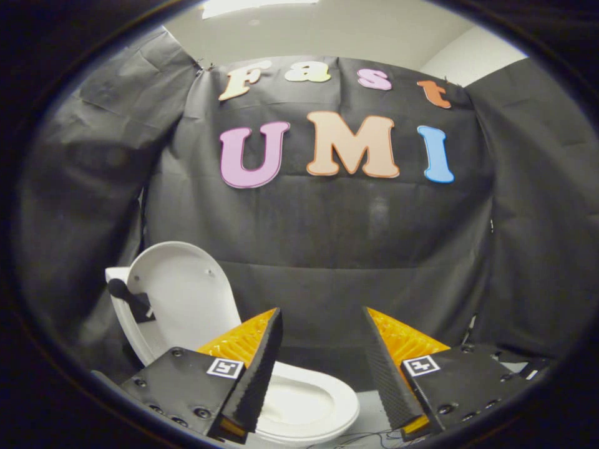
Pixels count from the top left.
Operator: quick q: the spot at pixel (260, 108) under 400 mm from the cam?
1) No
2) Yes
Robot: 1) No
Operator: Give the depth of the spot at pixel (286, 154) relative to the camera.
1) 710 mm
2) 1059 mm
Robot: 1) 710 mm
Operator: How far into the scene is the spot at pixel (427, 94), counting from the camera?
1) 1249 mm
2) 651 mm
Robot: 2) 651 mm
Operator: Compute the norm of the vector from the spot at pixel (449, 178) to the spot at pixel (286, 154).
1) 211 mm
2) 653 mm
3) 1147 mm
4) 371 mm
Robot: 2) 653 mm
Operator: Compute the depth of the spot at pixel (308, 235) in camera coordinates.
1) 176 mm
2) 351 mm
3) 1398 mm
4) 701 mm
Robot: 4) 701 mm
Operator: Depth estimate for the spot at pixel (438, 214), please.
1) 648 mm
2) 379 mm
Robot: 1) 648 mm
